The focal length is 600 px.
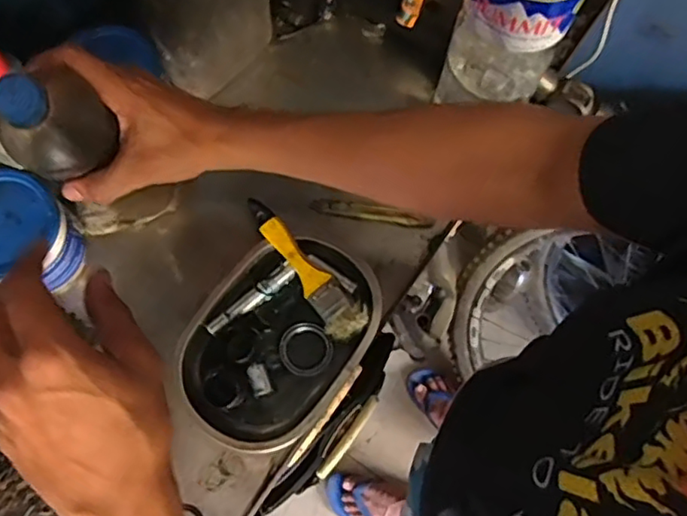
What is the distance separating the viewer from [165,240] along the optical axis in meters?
0.69

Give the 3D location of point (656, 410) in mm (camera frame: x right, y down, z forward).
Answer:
(146, 71, 290)

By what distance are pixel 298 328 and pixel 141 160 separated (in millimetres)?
237

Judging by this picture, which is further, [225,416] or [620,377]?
[225,416]

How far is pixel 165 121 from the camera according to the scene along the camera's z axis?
1.423 feet

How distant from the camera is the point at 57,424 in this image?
275 millimetres

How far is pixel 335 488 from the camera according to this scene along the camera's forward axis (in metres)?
1.33

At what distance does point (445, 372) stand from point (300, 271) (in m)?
0.88

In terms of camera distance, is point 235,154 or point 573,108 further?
point 573,108

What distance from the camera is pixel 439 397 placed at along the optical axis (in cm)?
138.5

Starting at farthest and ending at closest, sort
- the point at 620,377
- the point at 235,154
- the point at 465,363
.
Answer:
the point at 465,363, the point at 235,154, the point at 620,377

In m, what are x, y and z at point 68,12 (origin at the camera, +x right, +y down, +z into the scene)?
(-0.279, -0.248, 0.595)

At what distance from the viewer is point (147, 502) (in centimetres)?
28.2

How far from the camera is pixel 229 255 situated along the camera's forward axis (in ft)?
2.42

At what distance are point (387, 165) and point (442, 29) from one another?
27.6 cm

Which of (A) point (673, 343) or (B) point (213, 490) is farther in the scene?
(B) point (213, 490)

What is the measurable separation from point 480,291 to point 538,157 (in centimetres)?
88.0

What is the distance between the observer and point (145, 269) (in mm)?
671

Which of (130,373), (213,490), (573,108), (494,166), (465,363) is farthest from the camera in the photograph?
(465,363)

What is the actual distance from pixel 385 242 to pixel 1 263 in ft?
1.24

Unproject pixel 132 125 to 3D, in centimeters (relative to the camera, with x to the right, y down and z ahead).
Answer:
(-15.3, -9.6, 42.9)

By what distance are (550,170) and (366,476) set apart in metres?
1.12

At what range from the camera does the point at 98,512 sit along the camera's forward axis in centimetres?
28.0
